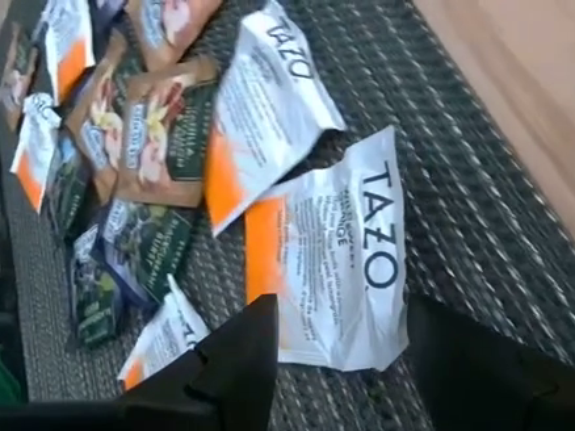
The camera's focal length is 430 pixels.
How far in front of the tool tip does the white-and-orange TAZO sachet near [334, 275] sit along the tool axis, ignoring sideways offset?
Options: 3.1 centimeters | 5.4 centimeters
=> 3.1 centimeters
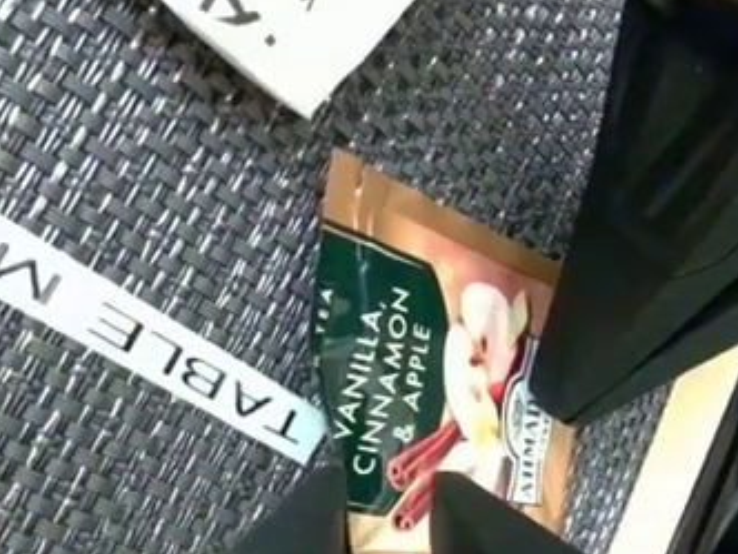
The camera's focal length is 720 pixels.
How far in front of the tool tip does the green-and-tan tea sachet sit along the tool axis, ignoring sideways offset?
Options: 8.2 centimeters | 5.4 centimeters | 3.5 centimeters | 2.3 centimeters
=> 3.5 centimeters
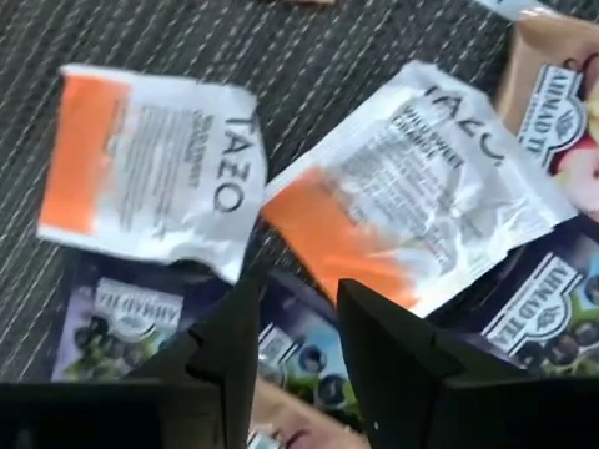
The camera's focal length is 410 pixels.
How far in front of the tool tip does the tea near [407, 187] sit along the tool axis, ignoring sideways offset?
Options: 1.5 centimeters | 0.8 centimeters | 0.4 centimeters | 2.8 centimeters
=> 2.8 centimeters
